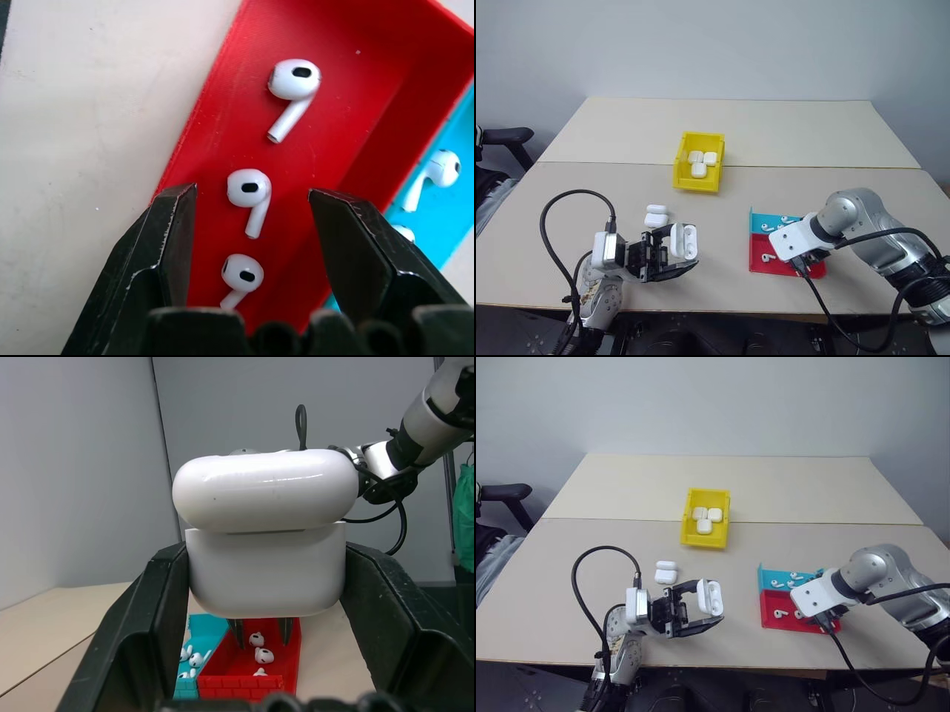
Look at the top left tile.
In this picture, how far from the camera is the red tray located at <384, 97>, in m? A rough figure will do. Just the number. 0.12
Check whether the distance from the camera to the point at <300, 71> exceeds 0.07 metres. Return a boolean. True
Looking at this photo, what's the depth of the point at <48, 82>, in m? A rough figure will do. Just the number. 0.11
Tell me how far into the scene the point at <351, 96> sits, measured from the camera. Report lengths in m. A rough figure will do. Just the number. 0.12
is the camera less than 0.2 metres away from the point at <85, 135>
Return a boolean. True
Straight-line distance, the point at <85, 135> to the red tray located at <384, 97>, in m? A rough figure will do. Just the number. 0.12
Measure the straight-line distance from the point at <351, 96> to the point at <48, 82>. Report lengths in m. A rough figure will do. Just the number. 0.12
